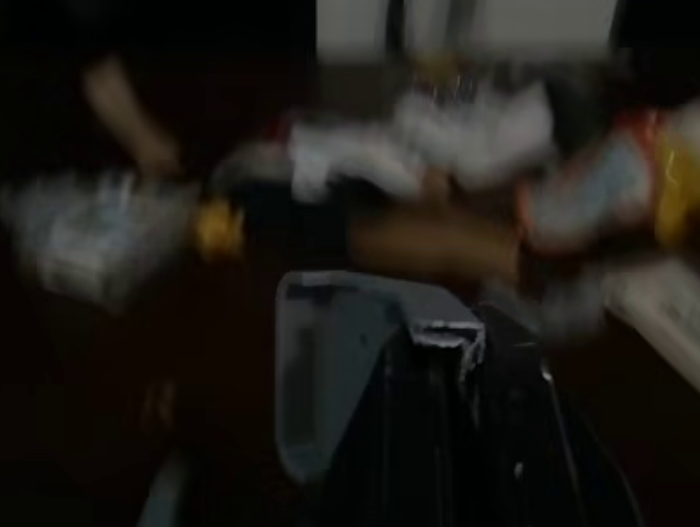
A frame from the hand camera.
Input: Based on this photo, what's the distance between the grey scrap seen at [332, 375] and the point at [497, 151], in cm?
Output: 37.1 centimetres
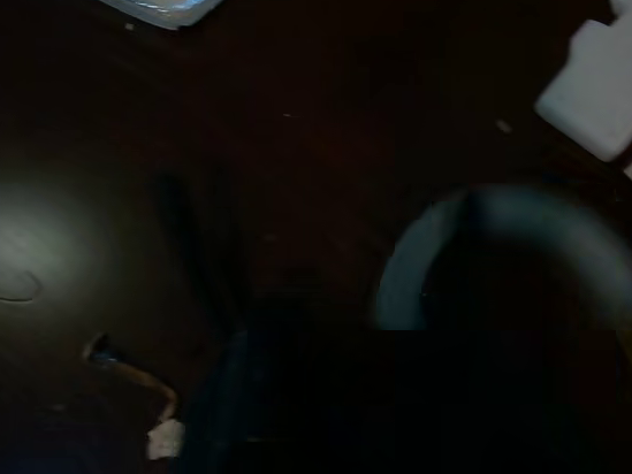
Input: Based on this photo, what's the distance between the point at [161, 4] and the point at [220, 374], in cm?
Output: 11.4 centimetres
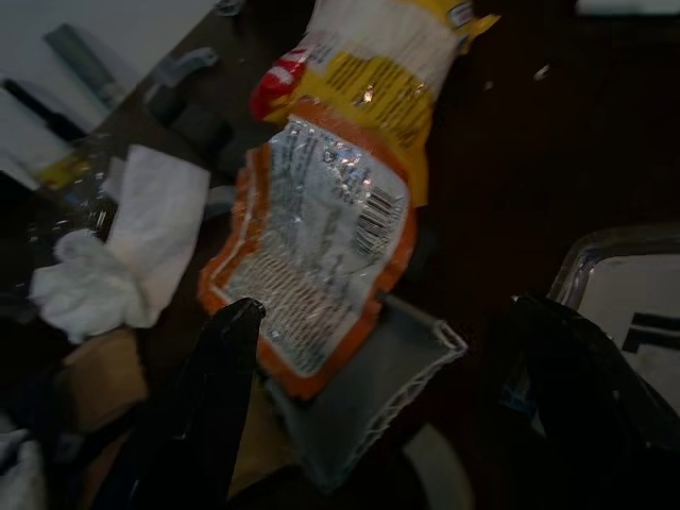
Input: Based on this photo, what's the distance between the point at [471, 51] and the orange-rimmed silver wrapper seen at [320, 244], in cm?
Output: 11.9 centimetres
